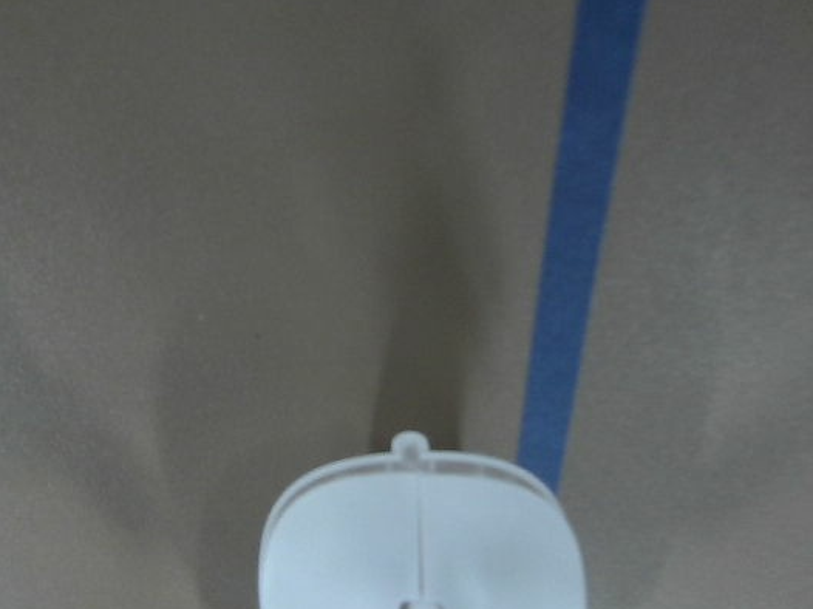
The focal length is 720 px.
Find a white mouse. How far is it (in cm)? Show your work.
Position in the image: (425, 586)
Edges: (258, 555), (581, 555)
Size in the image = 581 - 258 = 323 px
Real size ≈ 5.7 cm
Distance = focal length * real size / size in the image = 720 * 5.7 / 323 = 12.7 cm
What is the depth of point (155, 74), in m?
0.109
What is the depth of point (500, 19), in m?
0.106
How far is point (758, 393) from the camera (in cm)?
14.5
